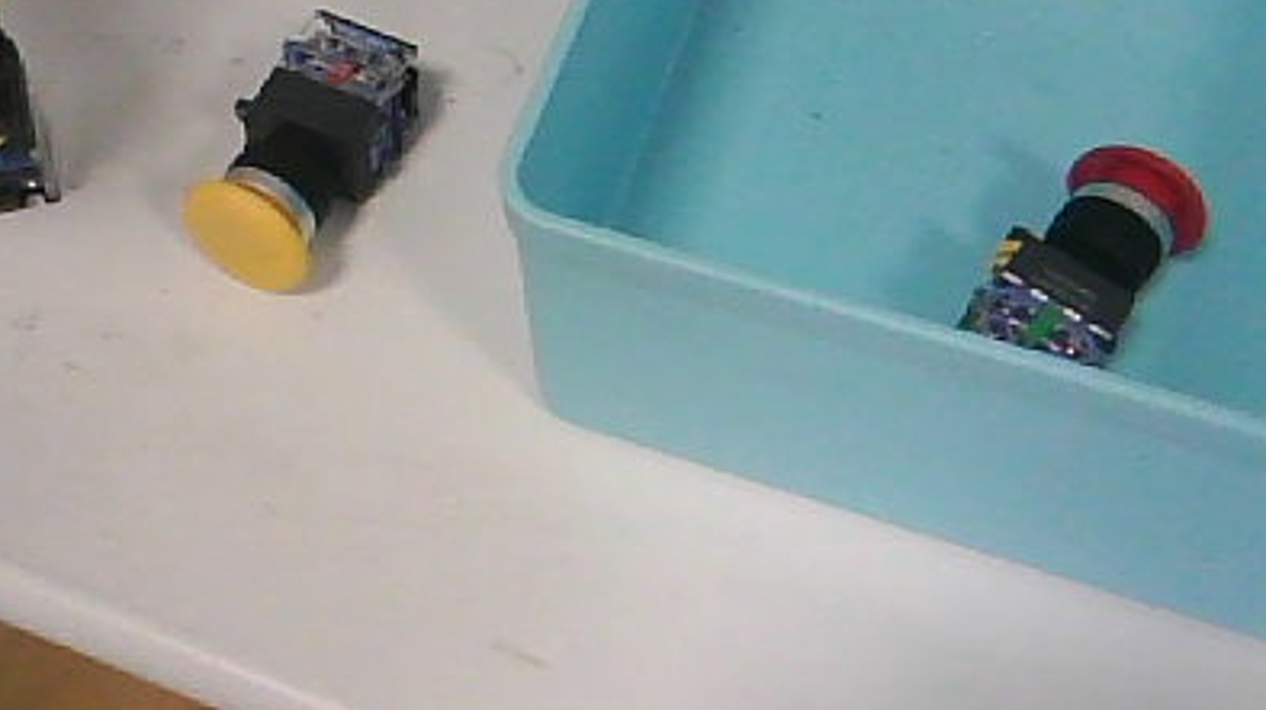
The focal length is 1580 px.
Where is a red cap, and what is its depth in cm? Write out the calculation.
Pixel: (1135, 168)
Opposite edges: (1086, 154), (1205, 225)
Span in pixels = sqrt((1205 - 1086)^2 + (225 - 154)^2) = 139 px
Physical span: about 3.6 cm
Depth = focal length * physical span / span in pixels = 1580 * 3.6 / 139 = 40.9 cm
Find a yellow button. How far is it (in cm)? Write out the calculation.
Pixel: (236, 223)
Opposite edges: (198, 183), (300, 286)
Span in pixels = sqrt((300 - 198)^2 + (286 - 183)^2) = 145 px
Physical span: about 3.8 cm
Depth = focal length * physical span / span in pixels = 1580 * 3.8 / 145 = 41.4 cm
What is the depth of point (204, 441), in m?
0.422
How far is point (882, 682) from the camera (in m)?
0.399
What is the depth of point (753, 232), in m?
0.453
